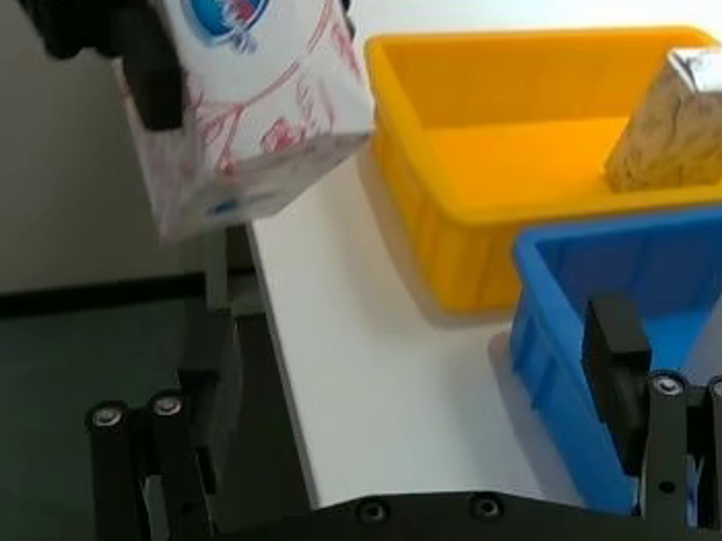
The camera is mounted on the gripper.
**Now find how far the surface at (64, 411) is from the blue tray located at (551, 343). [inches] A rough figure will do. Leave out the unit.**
40

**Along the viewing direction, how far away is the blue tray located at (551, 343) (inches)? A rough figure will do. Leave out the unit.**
13

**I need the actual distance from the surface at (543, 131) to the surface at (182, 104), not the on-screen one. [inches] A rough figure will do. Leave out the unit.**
16

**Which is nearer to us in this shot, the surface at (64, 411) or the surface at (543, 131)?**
surface at (543, 131)

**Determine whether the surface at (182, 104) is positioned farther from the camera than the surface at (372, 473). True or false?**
False

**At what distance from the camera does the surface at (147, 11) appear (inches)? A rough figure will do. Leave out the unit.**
7

